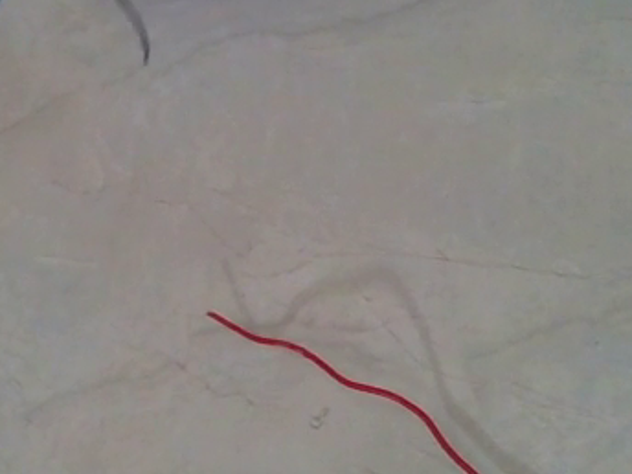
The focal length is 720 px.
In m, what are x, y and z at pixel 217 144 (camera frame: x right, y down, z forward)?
(-0.060, -0.055, 0.435)

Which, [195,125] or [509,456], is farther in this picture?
[195,125]

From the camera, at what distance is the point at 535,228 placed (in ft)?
1.04

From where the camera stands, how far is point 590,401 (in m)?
0.28

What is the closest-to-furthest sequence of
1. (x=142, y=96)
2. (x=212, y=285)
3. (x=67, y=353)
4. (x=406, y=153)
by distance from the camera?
(x=406, y=153) < (x=212, y=285) < (x=67, y=353) < (x=142, y=96)

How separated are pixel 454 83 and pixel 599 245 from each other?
11.2 centimetres

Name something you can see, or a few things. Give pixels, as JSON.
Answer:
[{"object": "red cable", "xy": [357, 386]}]

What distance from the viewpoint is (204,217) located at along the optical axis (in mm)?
415

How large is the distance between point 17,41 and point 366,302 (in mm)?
443

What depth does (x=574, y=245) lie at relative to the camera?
30.8 centimetres

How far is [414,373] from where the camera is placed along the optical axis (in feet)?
1.04

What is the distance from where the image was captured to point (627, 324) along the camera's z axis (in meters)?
0.28

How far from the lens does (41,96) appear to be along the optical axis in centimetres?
55.7

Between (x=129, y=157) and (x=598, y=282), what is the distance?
11.79 inches

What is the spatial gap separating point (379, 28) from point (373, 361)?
187mm

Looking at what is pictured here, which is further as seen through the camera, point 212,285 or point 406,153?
point 212,285

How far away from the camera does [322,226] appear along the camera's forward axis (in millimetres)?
372

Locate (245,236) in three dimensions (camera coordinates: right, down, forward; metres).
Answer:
(-0.039, 0.000, 0.394)
